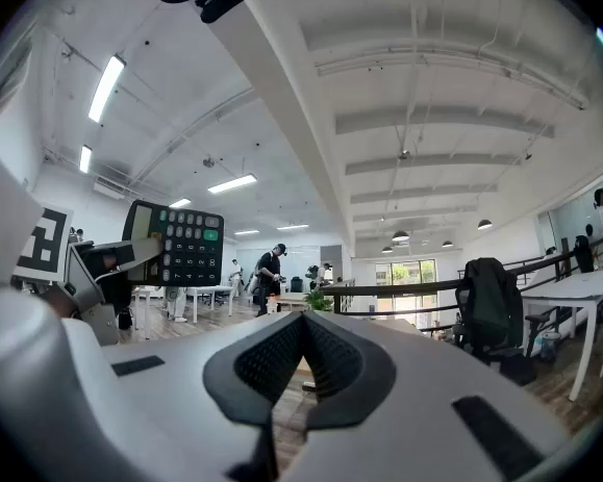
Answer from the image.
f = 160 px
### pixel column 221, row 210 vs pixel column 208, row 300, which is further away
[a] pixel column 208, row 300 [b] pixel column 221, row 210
b

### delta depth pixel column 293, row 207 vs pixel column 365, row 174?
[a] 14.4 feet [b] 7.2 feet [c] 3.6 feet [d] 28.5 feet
b

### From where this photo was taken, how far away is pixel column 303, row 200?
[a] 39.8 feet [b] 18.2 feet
b

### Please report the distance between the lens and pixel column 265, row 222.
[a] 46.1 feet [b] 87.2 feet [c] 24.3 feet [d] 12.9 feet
c

